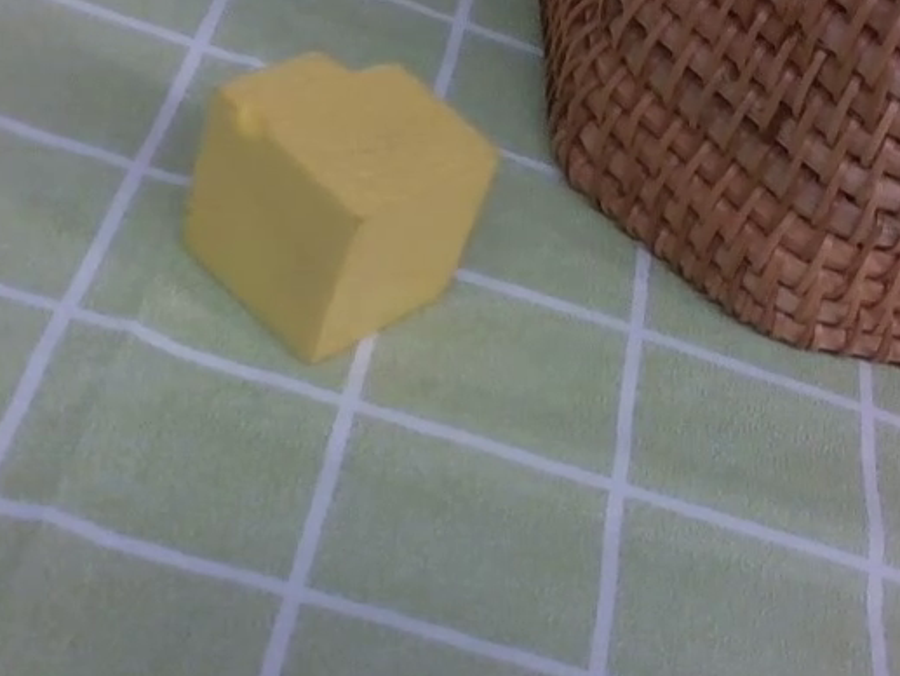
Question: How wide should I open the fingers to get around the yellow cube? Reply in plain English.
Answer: About 5.3 centimetres.

